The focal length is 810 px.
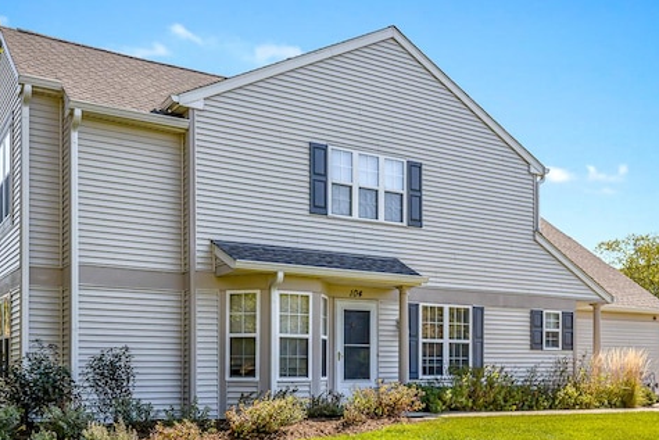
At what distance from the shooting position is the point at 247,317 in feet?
50.6

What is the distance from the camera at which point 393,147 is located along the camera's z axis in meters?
18.4

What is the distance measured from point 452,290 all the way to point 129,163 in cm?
831

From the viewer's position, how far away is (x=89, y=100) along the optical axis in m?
14.5

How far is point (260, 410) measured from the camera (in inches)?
478

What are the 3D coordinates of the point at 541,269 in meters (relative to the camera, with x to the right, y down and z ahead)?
(5.51, 1.29, 21.19)

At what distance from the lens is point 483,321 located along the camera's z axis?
19.8 m

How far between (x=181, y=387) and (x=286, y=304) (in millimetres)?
2488

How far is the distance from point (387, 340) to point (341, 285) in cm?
191

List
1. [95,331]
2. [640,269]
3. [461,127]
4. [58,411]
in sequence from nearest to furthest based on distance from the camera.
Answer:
[58,411]
[95,331]
[461,127]
[640,269]

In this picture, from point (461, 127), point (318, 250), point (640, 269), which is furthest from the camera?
point (640, 269)

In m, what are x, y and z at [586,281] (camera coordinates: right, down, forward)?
(6.86, 1.63, 21.84)

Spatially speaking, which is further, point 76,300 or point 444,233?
point 444,233

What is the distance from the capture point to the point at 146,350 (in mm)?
14770

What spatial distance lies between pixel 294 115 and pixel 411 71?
3686 millimetres

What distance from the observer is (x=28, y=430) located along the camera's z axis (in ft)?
41.2

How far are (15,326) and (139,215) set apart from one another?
3004 millimetres

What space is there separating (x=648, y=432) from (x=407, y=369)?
5.26 meters

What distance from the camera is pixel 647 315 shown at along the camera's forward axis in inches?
1070

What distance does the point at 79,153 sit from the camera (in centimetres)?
1428

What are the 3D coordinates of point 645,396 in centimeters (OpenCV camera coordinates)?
(774, 431, 2003)

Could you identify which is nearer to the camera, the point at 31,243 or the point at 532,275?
the point at 31,243

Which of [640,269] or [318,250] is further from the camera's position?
[640,269]
